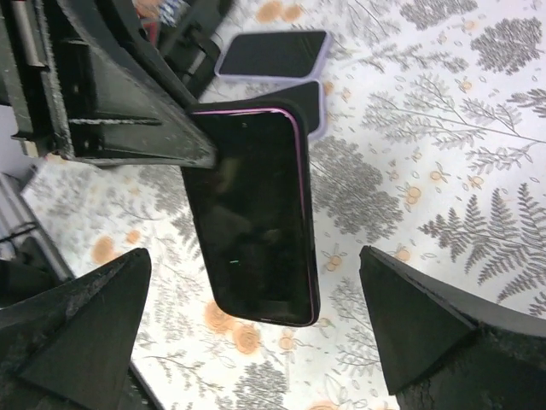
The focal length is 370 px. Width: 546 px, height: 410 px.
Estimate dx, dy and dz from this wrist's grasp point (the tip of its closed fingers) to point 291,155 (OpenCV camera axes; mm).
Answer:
(17, -45, 40)

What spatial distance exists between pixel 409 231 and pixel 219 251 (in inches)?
7.34

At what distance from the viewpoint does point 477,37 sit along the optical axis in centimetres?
37.5

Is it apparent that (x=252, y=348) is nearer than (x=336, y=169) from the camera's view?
Yes

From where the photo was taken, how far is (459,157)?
34.1cm

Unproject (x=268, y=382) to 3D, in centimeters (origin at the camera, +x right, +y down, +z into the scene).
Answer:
(-0.5, 16.5, 34.1)

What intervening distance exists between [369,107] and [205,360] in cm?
31.6

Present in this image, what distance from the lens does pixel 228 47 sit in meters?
0.510

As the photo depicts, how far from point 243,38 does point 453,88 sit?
27.9 cm

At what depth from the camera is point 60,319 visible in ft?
0.262

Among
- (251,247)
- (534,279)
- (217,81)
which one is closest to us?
(251,247)

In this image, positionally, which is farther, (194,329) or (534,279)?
(194,329)

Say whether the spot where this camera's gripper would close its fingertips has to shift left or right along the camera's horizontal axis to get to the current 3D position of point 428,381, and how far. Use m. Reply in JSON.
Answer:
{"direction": "right", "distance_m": 0.046}

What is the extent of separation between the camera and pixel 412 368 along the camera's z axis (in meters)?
0.100

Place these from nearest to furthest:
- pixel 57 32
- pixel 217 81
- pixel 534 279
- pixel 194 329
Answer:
pixel 57 32, pixel 534 279, pixel 194 329, pixel 217 81

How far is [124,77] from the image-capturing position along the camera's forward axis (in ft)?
0.589

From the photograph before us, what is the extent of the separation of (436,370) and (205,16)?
54.9cm

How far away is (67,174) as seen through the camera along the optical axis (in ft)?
1.932

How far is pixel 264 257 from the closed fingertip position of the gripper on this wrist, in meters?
0.079

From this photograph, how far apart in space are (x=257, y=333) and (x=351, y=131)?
229 millimetres

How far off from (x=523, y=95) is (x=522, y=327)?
1.120 feet

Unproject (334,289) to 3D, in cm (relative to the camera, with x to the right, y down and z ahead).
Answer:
(5.7, 7.9, 34.6)

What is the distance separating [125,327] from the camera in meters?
0.119

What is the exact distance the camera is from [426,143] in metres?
0.358

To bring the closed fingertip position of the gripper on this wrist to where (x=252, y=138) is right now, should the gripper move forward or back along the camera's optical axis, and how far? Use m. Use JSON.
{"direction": "forward", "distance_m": 0.042}

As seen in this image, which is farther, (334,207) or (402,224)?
(334,207)

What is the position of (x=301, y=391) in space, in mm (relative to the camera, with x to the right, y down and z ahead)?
(25, 166, 326)
